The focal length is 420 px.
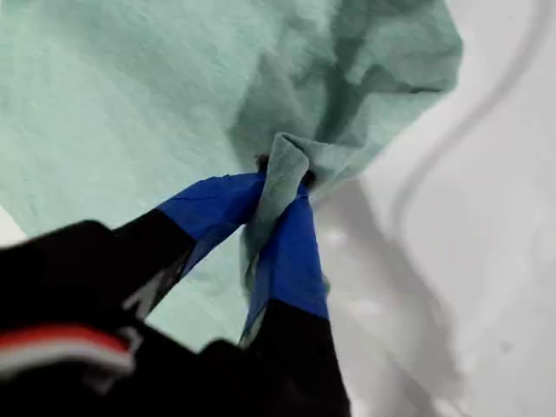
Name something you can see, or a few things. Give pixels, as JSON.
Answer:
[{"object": "tshirt", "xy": [129, 87]}]

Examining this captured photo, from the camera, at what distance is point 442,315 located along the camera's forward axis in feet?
0.773

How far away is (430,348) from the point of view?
0.246 m

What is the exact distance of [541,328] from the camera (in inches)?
8.65

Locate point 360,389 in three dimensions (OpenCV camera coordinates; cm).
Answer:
(5.5, 11.8, 27.9)

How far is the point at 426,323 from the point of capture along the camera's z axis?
241 mm

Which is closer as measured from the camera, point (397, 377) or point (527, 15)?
point (527, 15)

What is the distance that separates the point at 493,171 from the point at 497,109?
1.12 inches

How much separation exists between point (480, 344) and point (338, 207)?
0.108 metres

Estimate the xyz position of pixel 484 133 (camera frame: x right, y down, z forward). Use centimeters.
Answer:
(9.5, -3.5, 19.6)

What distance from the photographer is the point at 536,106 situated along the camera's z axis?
185 millimetres

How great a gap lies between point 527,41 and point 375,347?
18.1cm

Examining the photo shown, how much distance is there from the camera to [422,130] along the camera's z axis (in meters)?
0.204

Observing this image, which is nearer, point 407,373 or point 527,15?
point 527,15

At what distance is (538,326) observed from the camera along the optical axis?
220 millimetres

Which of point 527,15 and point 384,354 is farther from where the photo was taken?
point 384,354

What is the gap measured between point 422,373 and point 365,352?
0.113 feet

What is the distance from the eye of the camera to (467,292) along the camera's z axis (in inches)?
8.89
